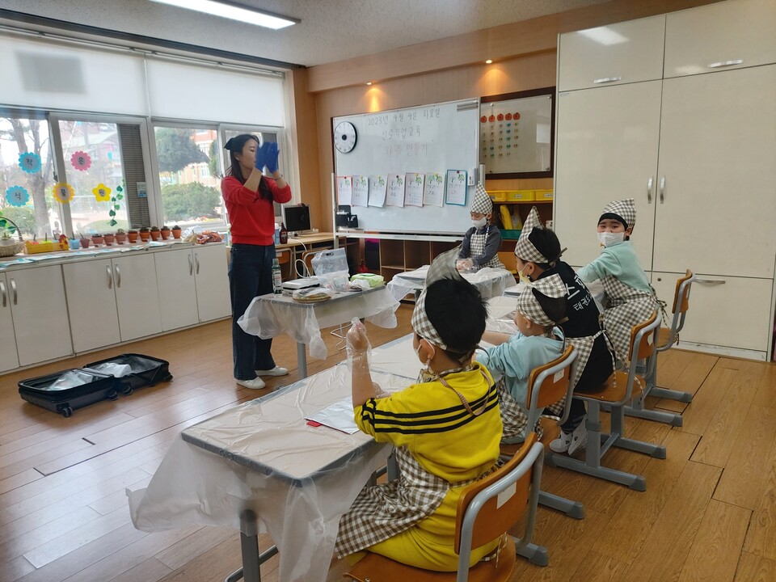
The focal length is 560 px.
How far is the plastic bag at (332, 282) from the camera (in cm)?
353.4
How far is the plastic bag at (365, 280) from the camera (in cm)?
379.7
